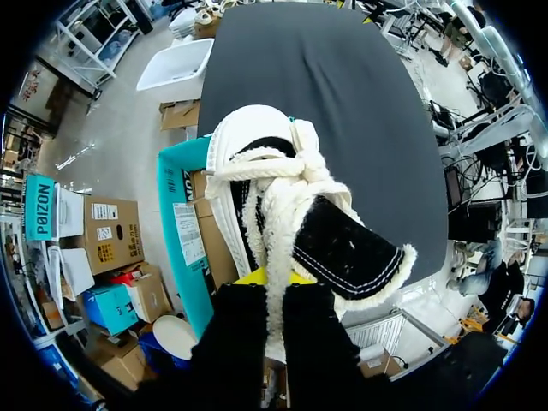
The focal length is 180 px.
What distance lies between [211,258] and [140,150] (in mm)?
1381

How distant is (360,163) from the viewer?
15.14 inches

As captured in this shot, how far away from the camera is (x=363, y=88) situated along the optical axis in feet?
1.300

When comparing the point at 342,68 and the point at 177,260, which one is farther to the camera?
the point at 342,68

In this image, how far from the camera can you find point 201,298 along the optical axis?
27.6 cm

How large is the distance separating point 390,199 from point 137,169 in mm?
1638

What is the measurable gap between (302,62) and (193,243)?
0.542 m

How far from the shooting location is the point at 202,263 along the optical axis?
1.061 feet

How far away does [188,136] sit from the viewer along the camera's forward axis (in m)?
1.049

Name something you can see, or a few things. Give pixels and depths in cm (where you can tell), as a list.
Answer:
- shoe (256, 163)
- shoebox (171, 223): 25.6 cm

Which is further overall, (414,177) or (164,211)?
(414,177)

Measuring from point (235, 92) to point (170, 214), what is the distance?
13.59 inches

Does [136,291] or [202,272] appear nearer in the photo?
[202,272]

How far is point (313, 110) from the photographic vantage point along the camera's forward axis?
0.396m

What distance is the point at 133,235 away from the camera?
1052mm

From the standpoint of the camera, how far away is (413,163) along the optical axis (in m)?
0.380

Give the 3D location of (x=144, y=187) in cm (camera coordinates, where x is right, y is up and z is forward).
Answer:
(-103.1, 10.9, 114.5)

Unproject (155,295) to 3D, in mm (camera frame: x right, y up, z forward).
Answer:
(-867, -677, 958)
